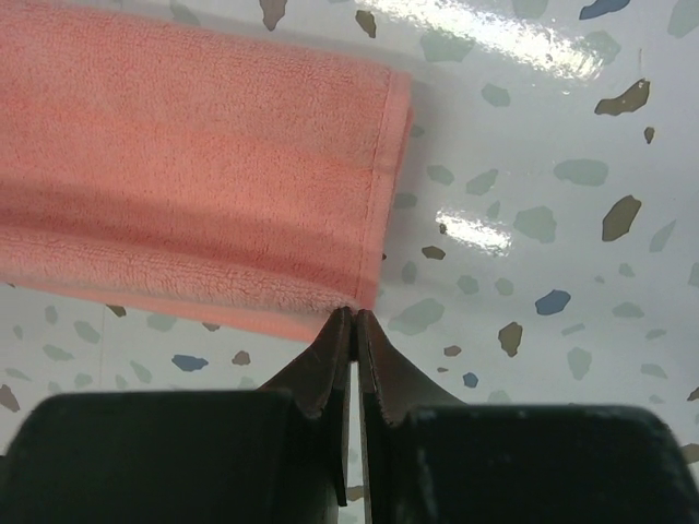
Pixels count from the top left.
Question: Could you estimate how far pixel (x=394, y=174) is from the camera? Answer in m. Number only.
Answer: 0.163

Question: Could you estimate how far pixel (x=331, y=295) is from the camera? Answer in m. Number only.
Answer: 0.165

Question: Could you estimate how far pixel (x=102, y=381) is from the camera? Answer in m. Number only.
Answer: 0.243

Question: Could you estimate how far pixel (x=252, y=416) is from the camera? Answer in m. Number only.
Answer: 0.033

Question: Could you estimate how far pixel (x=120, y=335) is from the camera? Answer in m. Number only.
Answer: 0.227

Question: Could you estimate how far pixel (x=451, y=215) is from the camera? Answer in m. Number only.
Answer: 0.184

